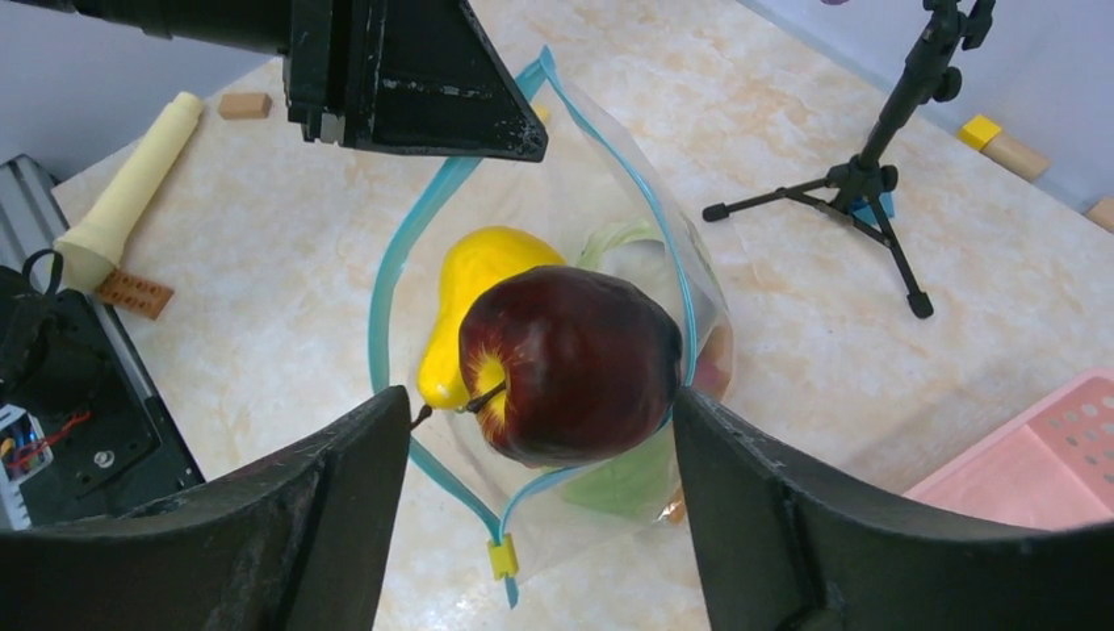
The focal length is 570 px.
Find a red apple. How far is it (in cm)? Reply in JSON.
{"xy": [570, 341], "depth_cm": 17.4}
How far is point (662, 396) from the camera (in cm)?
19.4
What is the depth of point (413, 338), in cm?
48.8
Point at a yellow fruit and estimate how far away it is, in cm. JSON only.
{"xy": [501, 250], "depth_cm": 24.9}
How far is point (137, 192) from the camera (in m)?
0.55
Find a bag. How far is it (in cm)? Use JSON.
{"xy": [590, 200], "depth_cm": 53.4}
